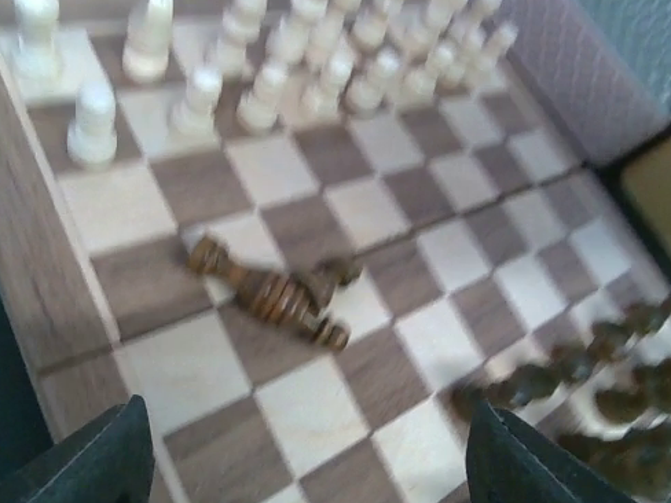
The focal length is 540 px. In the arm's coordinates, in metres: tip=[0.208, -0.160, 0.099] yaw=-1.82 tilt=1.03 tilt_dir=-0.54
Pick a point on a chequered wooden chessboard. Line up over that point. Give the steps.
Chequered wooden chessboard: at (494, 246)
Going straight down, the gripper lands at: (207, 479)
Offset right in the picture ≈ 0.120 m
Offset up in the picture ≈ 0.103 m
Picture right, in the arm's axes = (cos(yaw), sin(yaw)) = (cos(-1.82), sin(-1.82)) = (-0.247, -0.969)
Picture up, in the arm's axes = (-sin(yaw), cos(yaw)) = (0.969, -0.247)
Move = offset right × picture right + offset up × picture up = 0.120 × (-0.247, -0.969) + 0.103 × (0.969, -0.247) = (0.070, -0.142) m
New position = tip + move = (0.208, -0.160) + (0.070, -0.142) = (0.278, -0.302) m
Distance to move = √(0.070² + (-0.142)²) = 0.158 m
Lined up before moving (within 0.02 m)? 0.158 ≥ 0.02, so no
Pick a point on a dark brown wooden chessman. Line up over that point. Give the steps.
Dark brown wooden chessman: at (293, 300)
Going straight down, the gripper lands at: (207, 479)
Offset right in the picture ≈ 0.019 m
Offset up in the picture ≈ 0.052 m
Picture right, in the arm's axes = (cos(yaw), sin(yaw)) = (cos(-1.82), sin(-1.82)) = (-0.247, -0.969)
Picture up, in the arm's axes = (-sin(yaw), cos(yaw)) = (0.969, -0.247)
Move = offset right × picture right + offset up × picture up = 0.019 × (-0.247, -0.969) + 0.052 × (0.969, -0.247) = (0.046, -0.031) m
New position = tip + move = (0.208, -0.160) + (0.046, -0.031) = (0.254, -0.191) m
Distance to move = √(0.046² + (-0.031)²) = 0.055 m
Lined up before moving (within 0.02 m)? 0.055 ≥ 0.02, so no
